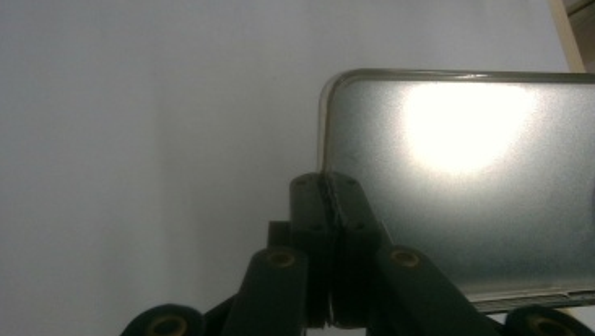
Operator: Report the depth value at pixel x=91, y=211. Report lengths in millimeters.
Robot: 143 mm
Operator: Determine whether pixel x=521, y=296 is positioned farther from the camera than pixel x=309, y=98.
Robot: no
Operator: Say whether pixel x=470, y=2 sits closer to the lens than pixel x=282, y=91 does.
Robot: no
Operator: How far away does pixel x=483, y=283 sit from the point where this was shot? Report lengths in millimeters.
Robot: 119 mm
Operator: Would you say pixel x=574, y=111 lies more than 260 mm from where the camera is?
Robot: no
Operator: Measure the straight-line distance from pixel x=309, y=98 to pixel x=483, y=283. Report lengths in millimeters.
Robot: 135 mm
